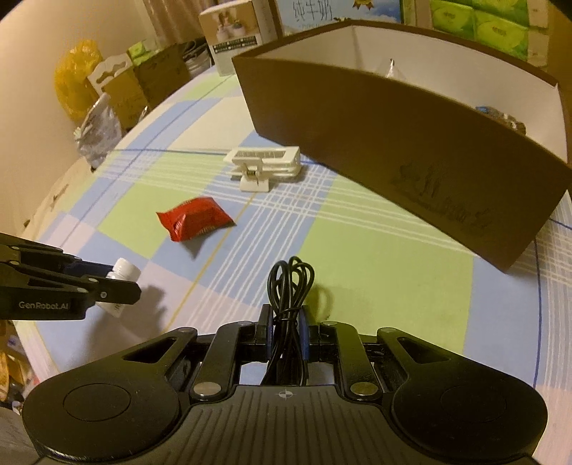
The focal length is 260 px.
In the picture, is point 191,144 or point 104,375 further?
point 191,144

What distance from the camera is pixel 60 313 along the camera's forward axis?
11.0 centimetres

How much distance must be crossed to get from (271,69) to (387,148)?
138mm

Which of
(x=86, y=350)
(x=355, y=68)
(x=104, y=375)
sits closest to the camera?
(x=104, y=375)

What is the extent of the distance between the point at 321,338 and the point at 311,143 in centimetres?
22.7

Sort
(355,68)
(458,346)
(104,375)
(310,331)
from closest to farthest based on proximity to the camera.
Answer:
(104,375) < (310,331) < (458,346) < (355,68)

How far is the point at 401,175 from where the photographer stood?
0.202 metres

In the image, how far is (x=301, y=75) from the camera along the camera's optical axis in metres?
0.201

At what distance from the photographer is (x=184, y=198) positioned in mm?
305

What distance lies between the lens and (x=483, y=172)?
135 mm

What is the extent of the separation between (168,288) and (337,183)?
0.196m

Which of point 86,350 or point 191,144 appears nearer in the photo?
point 86,350

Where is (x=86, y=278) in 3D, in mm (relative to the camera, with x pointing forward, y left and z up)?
(149, 139, -21)

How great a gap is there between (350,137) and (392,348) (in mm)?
195

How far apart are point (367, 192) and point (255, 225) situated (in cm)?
11.4

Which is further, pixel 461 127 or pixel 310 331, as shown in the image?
pixel 461 127

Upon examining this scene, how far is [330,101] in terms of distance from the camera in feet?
0.662

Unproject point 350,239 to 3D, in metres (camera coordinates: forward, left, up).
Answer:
(0.223, -0.055, 0.007)

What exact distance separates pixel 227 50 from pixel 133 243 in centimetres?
49.9

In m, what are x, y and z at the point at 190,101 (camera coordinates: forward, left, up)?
(0.498, 0.210, 0.321)

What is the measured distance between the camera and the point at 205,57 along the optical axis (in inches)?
48.35

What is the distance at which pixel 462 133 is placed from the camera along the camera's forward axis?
5.11 inches

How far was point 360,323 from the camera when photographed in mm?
180
